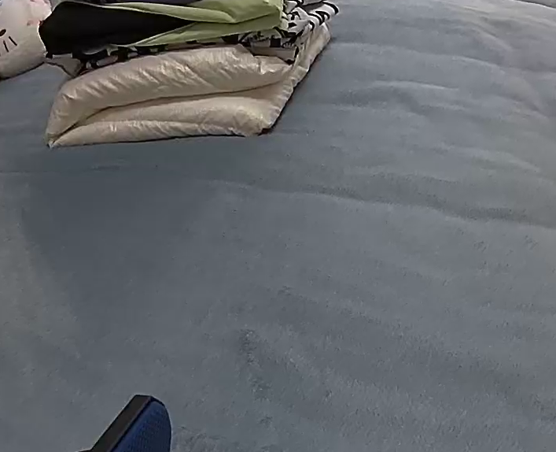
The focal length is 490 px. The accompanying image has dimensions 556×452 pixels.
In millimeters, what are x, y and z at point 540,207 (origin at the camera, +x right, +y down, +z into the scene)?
(218, -19, 365)

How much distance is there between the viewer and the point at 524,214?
35.9 cm

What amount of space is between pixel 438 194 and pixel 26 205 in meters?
0.350

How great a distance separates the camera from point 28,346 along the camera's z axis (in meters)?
0.287

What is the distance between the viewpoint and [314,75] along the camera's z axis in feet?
1.670

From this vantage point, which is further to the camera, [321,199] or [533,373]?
[321,199]

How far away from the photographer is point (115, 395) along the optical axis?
0.855 feet

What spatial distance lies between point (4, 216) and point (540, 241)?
0.446 m

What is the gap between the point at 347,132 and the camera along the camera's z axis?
430 mm

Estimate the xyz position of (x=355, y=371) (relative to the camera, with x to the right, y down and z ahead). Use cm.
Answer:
(4.4, 8.4, 26.9)

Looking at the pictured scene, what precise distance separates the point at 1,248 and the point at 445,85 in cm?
46.8

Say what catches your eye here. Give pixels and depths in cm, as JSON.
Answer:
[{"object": "blue fleece blanket", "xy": [410, 242], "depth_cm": 34.1}, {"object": "white plush toy", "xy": [1, 38], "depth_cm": 62.9}]

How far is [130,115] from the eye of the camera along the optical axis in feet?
1.359

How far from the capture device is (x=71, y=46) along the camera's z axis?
0.384 m

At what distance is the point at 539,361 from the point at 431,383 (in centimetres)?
7.5

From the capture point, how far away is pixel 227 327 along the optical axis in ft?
0.961

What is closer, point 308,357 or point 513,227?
point 308,357
